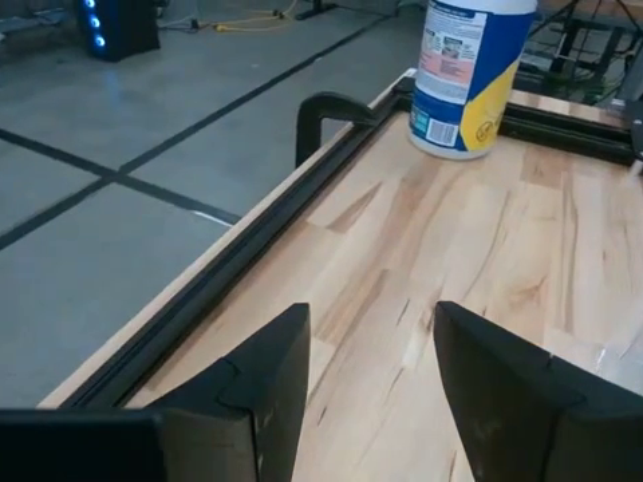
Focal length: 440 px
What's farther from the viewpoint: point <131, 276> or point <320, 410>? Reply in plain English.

It's point <131, 276>.

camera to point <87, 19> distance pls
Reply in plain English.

The camera is 289 cm from point <87, 19>.

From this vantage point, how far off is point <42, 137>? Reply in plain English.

221 cm.

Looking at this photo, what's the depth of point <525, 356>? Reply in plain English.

7 cm from the camera.

